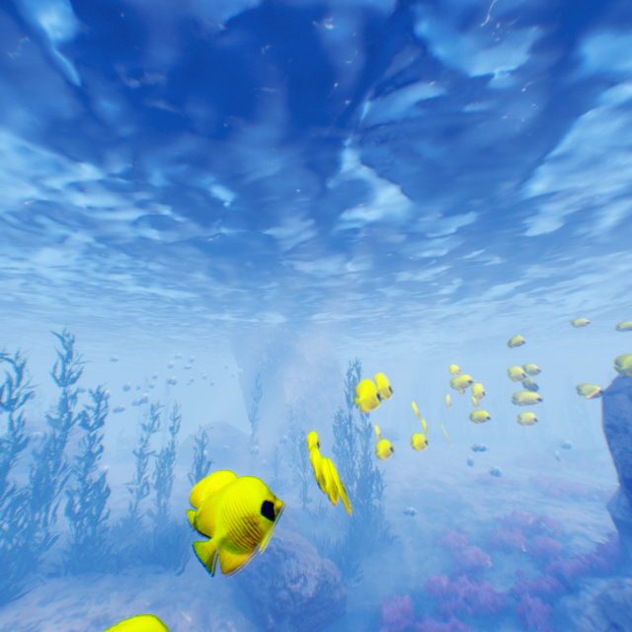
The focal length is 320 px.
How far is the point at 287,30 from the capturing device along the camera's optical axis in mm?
6316

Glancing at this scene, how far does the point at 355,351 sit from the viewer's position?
4809 centimetres

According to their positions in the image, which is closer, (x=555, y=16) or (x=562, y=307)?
(x=555, y=16)

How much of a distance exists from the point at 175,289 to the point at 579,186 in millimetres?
21108

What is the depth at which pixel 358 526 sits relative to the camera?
14930 millimetres

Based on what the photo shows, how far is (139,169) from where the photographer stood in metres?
10.0

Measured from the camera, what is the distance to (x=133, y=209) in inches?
477

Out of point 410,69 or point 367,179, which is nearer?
point 410,69

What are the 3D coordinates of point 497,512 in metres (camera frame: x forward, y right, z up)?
(16.36, 9.38, -10.15)

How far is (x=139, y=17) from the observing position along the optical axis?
6074mm

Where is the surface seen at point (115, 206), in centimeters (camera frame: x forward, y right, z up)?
(1192, -758, 412)

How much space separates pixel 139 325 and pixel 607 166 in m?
33.5

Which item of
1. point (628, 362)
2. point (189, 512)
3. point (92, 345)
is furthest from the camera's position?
point (92, 345)

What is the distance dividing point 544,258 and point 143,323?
3120cm

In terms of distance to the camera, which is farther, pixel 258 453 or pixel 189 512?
pixel 258 453

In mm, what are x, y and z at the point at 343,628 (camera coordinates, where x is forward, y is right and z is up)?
(10289, 884, -10177)

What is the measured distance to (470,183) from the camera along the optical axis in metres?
10.9

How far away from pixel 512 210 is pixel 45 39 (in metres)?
14.7

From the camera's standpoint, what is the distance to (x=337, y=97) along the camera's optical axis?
25.4 feet

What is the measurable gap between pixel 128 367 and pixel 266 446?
174 ft

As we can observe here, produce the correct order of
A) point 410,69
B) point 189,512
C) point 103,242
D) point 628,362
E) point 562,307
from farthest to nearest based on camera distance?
point 562,307 > point 103,242 > point 628,362 > point 410,69 > point 189,512

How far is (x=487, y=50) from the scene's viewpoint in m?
6.75

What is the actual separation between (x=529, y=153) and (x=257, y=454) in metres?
26.2
